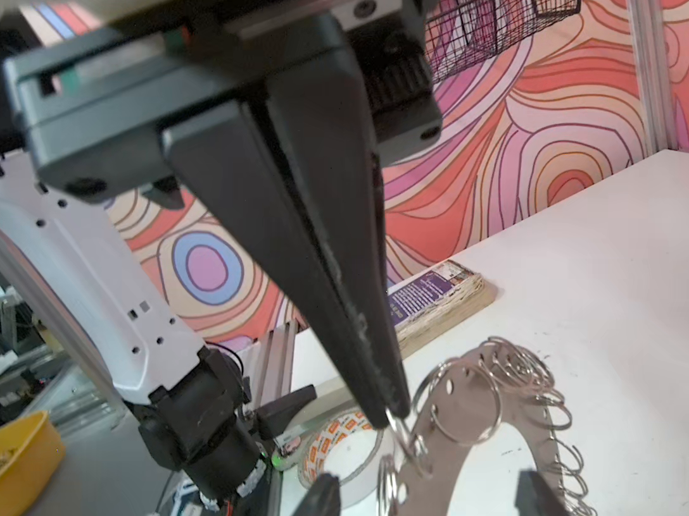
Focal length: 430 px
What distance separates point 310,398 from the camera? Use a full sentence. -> Looking through the camera, point 310,398 is about 0.462 meters away.
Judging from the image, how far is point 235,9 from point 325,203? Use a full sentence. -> Point 235,9 and point 325,203 are 0.051 meters apart.
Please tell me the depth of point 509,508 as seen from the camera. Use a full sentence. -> The estimated depth of point 509,508 from the camera is 0.307 meters.
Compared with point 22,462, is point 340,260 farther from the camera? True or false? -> False
